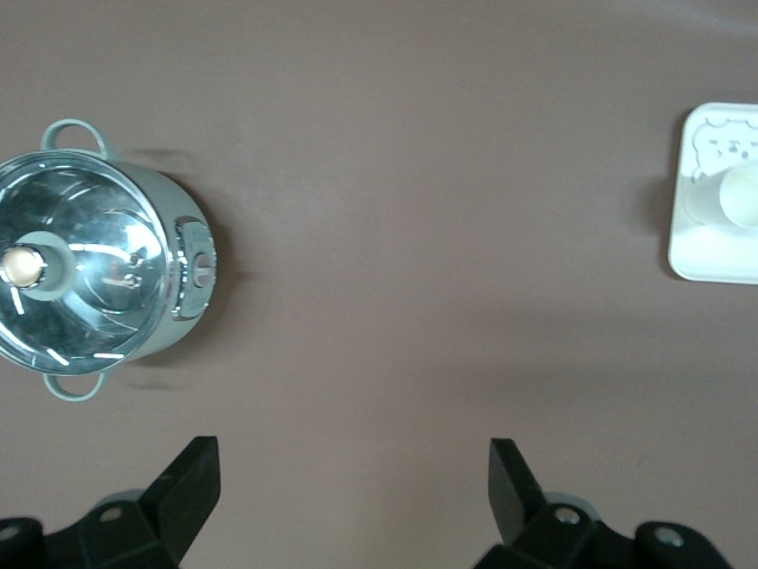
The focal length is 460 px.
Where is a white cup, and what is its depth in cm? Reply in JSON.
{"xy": [725, 198], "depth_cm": 50.0}
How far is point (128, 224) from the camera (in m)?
0.551
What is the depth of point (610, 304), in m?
0.602
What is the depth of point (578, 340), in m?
0.608
